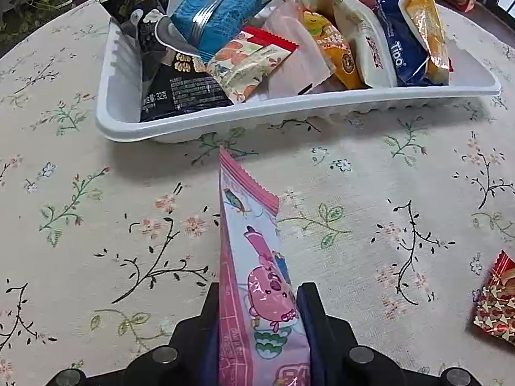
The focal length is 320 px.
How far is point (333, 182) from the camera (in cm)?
15.8
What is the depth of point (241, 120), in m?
0.154
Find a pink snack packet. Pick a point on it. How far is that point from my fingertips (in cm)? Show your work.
Where the fingertips would meet: at (261, 296), depth ≈ 13.1 cm
Pink snack packet: at (265, 350), depth ≈ 8.0 cm
Forward = object depth − fingertip depth = 8.0 − 13.1 = -5.1 cm
Right of the fingertips ≈ 0.1 cm
Down from the fingertips ≈ 0.2 cm
Straight-line distance = √(forward² + right² + down²) = √((-5.1)² + 0.1² + 0.2²) = 5.1 cm
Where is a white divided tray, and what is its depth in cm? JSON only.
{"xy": [119, 90], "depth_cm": 15.9}
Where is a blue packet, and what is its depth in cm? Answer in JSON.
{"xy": [233, 0], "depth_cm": 19.5}
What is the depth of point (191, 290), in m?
0.129
